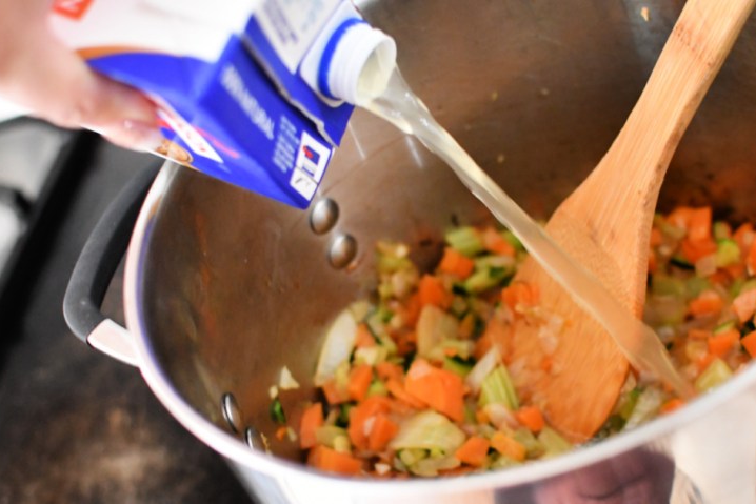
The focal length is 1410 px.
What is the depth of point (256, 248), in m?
0.451
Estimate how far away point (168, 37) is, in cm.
31.6
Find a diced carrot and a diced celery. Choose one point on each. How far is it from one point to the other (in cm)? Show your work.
Diced carrot: at (436, 388), depth: about 47.0 cm
Diced celery: at (429, 434), depth: about 45.7 cm
Difference in the image plane: about 1.4 cm
Depth difference = 47.0 - 45.7 = 1.3 cm
Total distance = sqrt(difference in the image plane^2 + depth difference^2) = sqrt(1.4^2 + 1.3^2) = 1.9 cm
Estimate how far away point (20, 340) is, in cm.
52.4
